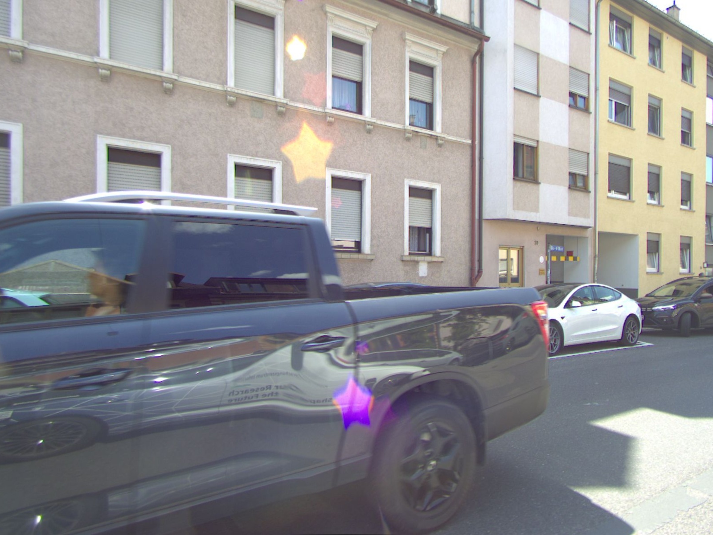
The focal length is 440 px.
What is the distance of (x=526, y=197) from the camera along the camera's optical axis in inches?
541

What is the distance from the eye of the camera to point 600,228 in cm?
1677

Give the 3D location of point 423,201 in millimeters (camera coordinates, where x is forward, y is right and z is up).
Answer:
(12448, 1864, 1781)

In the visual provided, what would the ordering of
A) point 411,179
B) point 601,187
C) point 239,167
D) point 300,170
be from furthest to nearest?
1. point 601,187
2. point 411,179
3. point 300,170
4. point 239,167

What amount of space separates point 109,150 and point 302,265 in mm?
6496

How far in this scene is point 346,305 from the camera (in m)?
2.39

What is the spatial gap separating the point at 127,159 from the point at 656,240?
20.4 meters

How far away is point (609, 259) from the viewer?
18.9 m

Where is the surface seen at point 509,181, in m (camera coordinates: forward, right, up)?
(13.26, 4.55, 2.48)

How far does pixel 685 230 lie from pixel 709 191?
3.21 m

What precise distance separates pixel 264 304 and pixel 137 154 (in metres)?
7.82

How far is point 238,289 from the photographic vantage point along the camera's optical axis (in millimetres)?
2508

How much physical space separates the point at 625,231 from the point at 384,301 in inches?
738

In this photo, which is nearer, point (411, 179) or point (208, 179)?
point (208, 179)

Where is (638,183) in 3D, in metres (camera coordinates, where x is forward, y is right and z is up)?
(18.33, 11.58, 3.33)

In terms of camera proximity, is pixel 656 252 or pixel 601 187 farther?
pixel 656 252

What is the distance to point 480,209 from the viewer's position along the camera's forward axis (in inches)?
524

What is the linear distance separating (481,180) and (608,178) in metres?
7.59

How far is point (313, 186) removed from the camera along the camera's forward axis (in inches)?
411

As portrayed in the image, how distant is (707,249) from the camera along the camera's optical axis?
72.0 ft

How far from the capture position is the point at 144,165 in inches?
340

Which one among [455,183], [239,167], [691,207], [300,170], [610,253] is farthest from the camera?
[691,207]

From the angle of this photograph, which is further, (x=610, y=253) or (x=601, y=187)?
(x=610, y=253)
